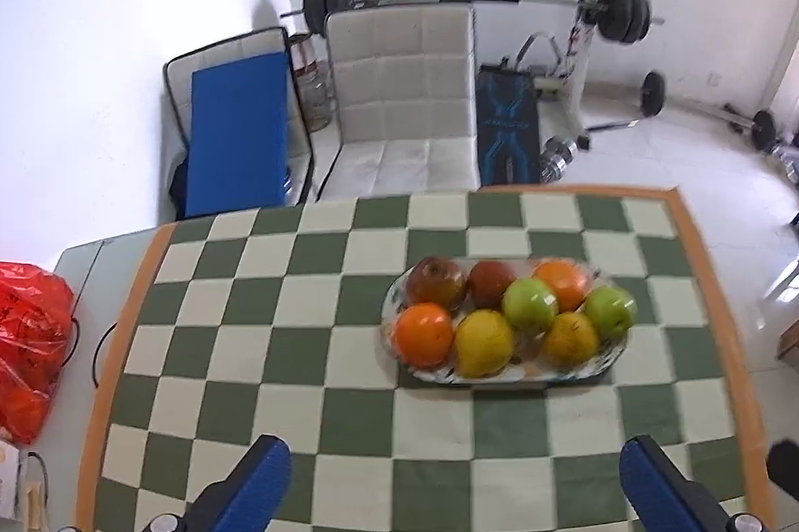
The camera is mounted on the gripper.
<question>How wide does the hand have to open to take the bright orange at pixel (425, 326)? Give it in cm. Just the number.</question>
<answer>5.8</answer>
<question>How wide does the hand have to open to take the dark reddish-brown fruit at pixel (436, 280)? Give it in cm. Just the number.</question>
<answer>6.0</answer>
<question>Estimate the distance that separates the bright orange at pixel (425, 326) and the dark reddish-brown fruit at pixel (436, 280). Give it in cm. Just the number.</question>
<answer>5.2</answer>
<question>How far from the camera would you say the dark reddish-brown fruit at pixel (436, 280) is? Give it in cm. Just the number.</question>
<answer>41.1</answer>
